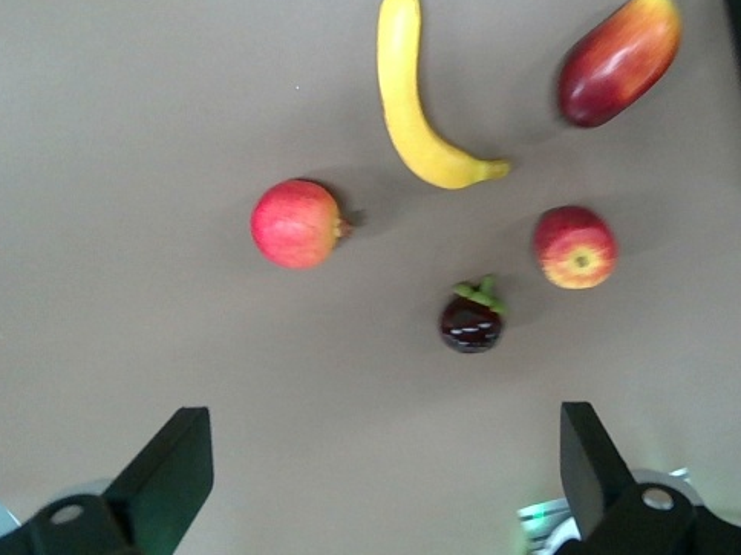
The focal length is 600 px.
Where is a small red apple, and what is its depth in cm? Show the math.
Location: (573, 240)
Edge pixels: (535, 247), (616, 247)
Size in pixels = 616 − 535 = 81 px
True size ≈ 6.9 cm
Distance from the camera = focal length × true size / size in pixels = 600 × 6.9 / 81 = 51.1 cm
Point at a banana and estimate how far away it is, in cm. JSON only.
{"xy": [441, 164], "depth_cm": 51.7}
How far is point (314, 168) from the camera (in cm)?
55.0
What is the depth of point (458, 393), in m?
0.638
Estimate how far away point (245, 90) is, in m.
0.524
